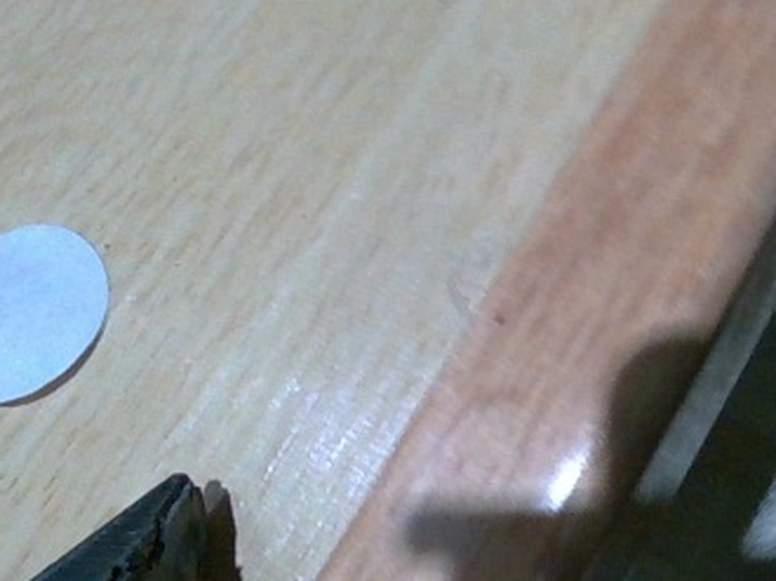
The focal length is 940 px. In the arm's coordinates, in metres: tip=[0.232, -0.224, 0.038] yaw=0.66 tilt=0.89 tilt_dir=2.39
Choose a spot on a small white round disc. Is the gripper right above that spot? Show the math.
Small white round disc: pixel (24, 304)
Spot straight below the gripper: (579, 528)
Gap right in the image ≈ -0.072 m
Gap up in the image ≈ 0.030 m
Image right, in the arm's axes = (cos(yaw), sin(yaw)) = (cos(0.66), sin(0.66)) = (0.790, 0.613)
Image up, in the arm's axes = (-sin(yaw), cos(yaw)) = (-0.613, 0.790)
Move = gap right × image right + gap up × image up = -0.072 × (0.790, 0.613) + 0.030 × (-0.613, 0.790) = (-0.075, -0.020) m
Goal = tip + move = (0.232, -0.224) + (-0.075, -0.020) = (0.157, -0.244) m
Distance to move = √((-0.075)² + (-0.020)²) = 0.078 m
Lined up (within 0.02 m)? 0.078 ≥ 0.02, so no
